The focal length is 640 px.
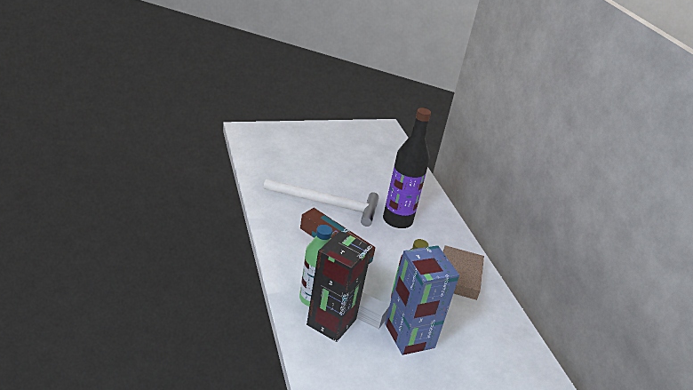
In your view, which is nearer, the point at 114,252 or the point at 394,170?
the point at 394,170

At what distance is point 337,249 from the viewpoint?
1.16 metres

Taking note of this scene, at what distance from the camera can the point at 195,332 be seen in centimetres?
200.5

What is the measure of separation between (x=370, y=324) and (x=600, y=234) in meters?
0.55

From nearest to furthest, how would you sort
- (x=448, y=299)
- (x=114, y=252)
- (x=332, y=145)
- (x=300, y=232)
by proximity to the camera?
(x=448, y=299) → (x=300, y=232) → (x=332, y=145) → (x=114, y=252)

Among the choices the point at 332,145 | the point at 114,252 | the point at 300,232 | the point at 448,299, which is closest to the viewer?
the point at 448,299

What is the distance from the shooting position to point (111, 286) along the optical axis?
2.11 m

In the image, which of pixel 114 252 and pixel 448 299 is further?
pixel 114 252

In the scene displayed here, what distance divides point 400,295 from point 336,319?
0.13 metres

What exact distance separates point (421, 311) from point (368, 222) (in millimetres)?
400

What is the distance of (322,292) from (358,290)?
0.07 m

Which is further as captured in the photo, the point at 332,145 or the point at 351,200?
the point at 332,145

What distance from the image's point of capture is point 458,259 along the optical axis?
1.45 metres

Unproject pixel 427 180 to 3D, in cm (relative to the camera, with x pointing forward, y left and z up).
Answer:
(174.6, -22.0, 3.8)

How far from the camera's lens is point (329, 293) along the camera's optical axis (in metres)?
1.19

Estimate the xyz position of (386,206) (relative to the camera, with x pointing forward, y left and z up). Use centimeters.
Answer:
(155.8, -9.6, -2.8)

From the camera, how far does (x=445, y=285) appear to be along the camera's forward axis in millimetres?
1153

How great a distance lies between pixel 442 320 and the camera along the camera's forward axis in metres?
1.21

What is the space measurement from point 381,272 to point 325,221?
0.565ft

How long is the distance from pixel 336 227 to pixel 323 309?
27.9 cm

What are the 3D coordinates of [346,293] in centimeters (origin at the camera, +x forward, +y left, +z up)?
(116.1, 0.1, -17.8)

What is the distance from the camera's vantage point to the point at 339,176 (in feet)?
5.58

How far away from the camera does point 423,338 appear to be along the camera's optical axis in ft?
4.03
